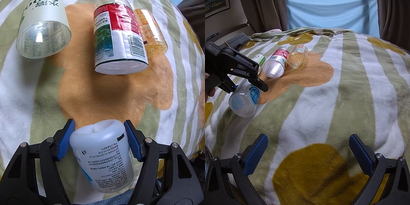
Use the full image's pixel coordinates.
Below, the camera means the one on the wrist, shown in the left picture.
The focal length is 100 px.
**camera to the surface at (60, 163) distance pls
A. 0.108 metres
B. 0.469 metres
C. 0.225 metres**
A

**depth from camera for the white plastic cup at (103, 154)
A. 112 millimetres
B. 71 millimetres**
B

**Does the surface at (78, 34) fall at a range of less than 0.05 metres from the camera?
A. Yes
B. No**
B

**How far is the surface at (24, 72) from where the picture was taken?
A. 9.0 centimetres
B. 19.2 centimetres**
A

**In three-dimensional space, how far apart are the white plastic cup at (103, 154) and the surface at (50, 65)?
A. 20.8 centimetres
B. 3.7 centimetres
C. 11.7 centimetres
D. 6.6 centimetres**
C

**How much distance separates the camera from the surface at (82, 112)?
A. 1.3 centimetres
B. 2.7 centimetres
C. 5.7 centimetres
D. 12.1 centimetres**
D

